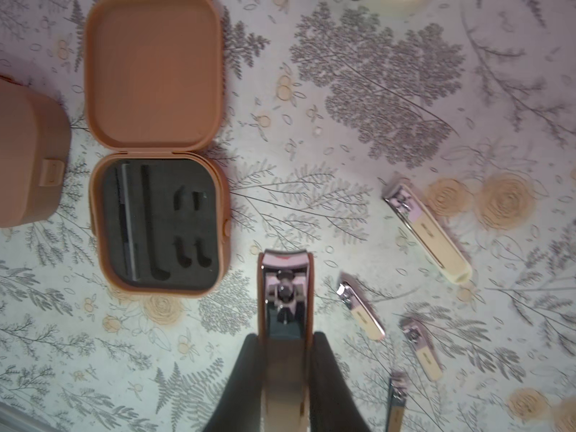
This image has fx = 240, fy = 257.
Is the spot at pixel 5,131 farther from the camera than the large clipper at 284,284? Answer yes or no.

Yes.

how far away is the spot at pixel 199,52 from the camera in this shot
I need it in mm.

180 mm.

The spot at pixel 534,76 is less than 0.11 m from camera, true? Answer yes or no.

No.

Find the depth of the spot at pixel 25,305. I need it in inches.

9.3 in.

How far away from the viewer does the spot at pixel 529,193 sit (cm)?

18.1 cm.

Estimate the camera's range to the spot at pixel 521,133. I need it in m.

0.175 m.

